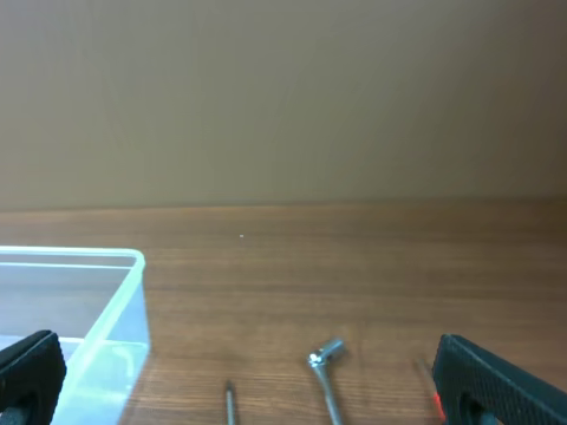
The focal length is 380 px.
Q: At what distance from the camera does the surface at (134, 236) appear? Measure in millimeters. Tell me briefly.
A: The surface at (134, 236) sits about 541mm away.
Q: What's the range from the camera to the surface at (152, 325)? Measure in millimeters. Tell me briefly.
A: Roughly 374mm from the viewpoint.
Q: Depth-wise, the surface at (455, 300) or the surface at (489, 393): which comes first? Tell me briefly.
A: The surface at (489, 393), I think.
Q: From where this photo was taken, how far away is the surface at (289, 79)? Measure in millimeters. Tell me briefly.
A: I'd say 543mm.
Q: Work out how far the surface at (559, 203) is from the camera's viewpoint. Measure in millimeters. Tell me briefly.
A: Roughly 619mm from the viewpoint.
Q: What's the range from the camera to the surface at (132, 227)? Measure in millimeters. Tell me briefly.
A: Maybe 568mm.
